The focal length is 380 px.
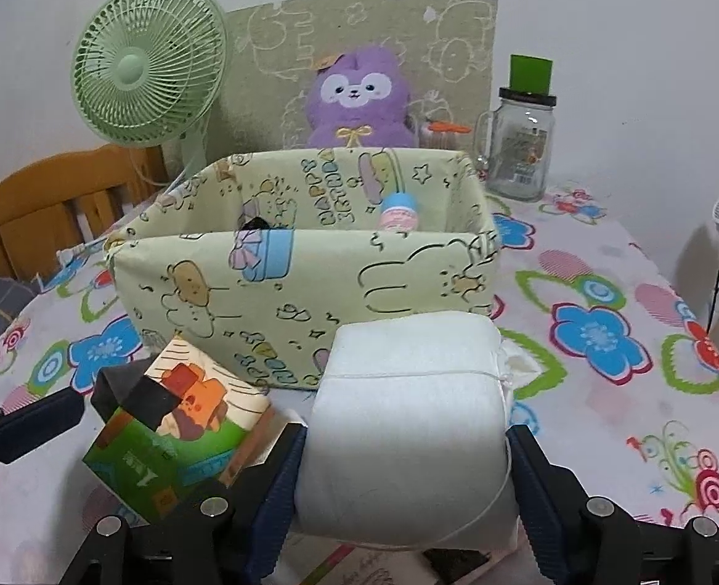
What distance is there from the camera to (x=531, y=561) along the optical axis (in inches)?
4.61

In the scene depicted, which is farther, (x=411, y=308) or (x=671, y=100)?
(x=671, y=100)

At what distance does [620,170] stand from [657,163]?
0.260 feet

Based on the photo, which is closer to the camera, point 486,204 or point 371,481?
point 371,481

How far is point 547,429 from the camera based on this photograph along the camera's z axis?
173mm

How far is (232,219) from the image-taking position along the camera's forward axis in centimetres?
29.6

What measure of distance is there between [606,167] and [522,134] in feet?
0.804

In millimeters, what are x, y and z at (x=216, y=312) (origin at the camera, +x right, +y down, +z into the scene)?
(-68, 8, 172)

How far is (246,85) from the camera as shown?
0.535 meters

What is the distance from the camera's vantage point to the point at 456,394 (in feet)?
0.374

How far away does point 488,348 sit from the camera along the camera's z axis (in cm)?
13.0

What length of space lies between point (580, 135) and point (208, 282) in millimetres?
588

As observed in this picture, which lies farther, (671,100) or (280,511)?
(671,100)

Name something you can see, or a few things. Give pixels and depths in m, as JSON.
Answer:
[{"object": "green lid", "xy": [531, 75], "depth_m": 0.361}]

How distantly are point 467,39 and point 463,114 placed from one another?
122mm

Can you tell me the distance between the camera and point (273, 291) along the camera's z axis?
6.32 inches

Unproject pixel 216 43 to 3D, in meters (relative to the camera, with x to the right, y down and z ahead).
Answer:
(-0.168, -0.281, 0.338)

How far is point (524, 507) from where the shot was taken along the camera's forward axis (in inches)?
3.15
